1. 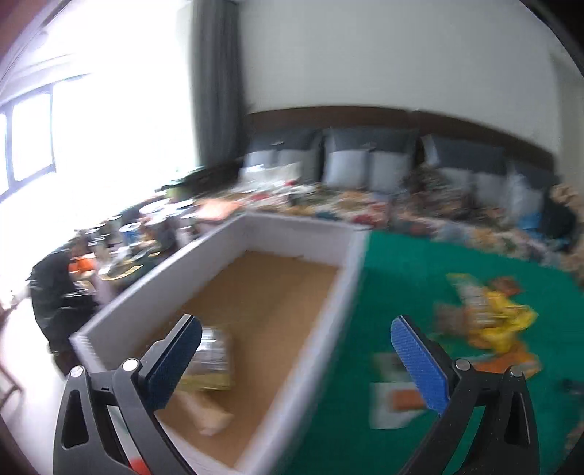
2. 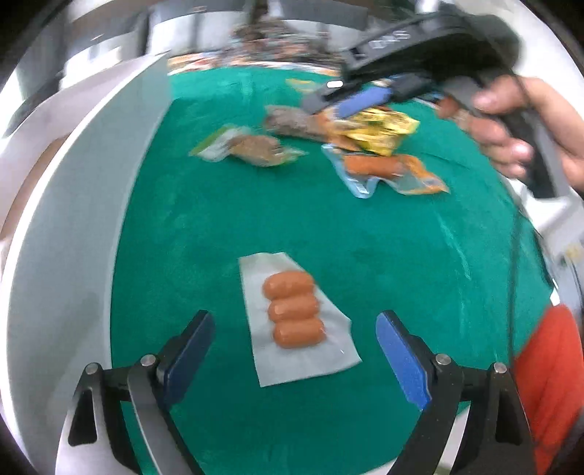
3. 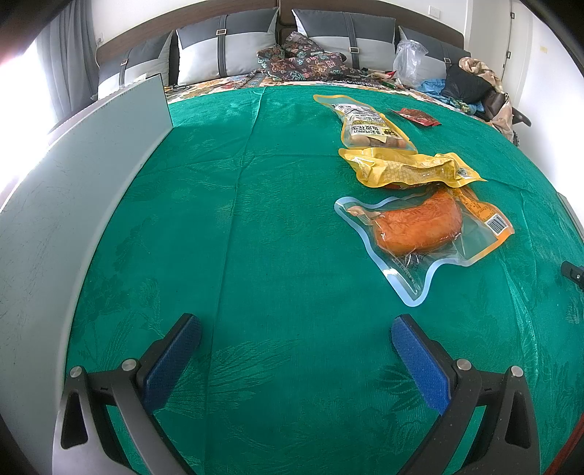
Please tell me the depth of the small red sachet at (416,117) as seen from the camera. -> Depth: 11.6in.
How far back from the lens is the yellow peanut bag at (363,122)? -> I'd say 8.0in.
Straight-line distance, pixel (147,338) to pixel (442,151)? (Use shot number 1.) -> Close to 61.6in.
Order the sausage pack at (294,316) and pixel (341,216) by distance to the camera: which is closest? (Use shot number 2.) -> The sausage pack at (294,316) sits closer.
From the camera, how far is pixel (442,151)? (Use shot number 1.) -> Estimated at 41.2in.
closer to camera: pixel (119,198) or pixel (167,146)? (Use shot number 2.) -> The nearer one is pixel (119,198).
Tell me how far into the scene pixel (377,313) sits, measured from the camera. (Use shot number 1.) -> The depth is 14.7in.
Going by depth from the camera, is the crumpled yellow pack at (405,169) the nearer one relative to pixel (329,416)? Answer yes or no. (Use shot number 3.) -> No
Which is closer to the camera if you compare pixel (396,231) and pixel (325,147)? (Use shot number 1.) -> Going with pixel (396,231).
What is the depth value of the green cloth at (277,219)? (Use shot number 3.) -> Somewhere near 6.1in.
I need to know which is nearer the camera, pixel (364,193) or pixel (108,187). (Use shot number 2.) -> Pixel (108,187) is nearer the lens.
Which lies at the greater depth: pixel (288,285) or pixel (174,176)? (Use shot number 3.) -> pixel (174,176)
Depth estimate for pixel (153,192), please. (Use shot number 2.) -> Somewhere near 7.2in.
